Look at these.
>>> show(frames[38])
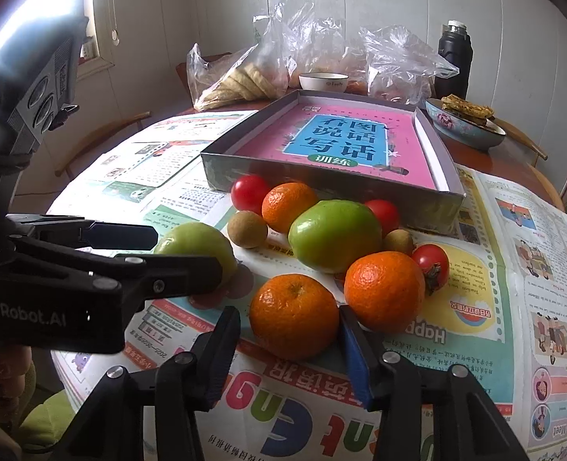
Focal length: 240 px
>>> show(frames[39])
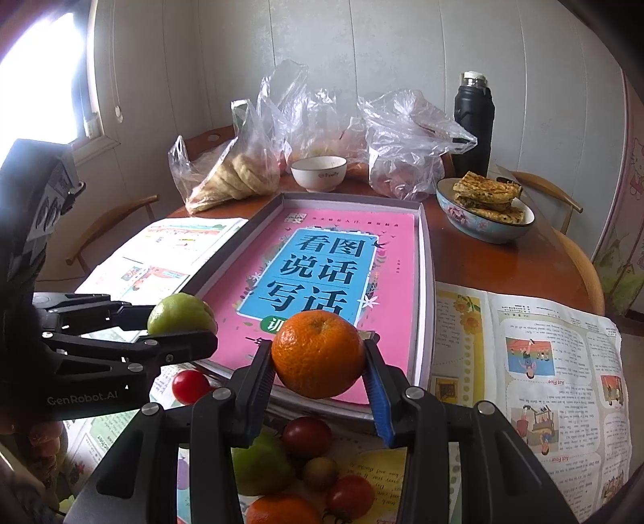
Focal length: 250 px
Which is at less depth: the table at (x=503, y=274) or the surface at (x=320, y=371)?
surface at (x=320, y=371)
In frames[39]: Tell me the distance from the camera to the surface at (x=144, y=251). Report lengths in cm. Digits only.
37.8
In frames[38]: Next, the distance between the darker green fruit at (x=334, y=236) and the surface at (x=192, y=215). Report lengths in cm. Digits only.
13.3
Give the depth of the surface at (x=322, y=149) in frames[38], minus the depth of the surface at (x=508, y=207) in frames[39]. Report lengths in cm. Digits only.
-5.8
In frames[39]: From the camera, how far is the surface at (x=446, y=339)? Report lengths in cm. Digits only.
20.0
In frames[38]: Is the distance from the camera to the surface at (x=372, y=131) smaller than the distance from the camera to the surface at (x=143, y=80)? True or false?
true
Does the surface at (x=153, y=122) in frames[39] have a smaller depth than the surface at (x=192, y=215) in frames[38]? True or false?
false
